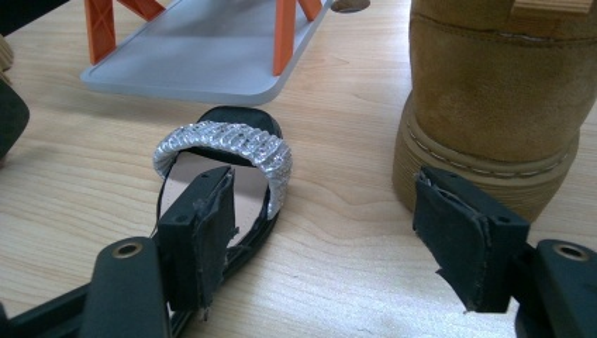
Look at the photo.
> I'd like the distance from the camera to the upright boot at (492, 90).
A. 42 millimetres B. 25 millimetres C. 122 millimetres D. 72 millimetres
C
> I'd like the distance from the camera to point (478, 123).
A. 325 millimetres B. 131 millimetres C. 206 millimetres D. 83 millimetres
B
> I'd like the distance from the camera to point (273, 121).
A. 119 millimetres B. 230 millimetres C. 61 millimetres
B
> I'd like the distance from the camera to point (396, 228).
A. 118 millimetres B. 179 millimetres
B
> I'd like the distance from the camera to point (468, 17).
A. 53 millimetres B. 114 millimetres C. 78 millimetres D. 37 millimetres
B
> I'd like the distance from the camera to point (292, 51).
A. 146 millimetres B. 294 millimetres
B
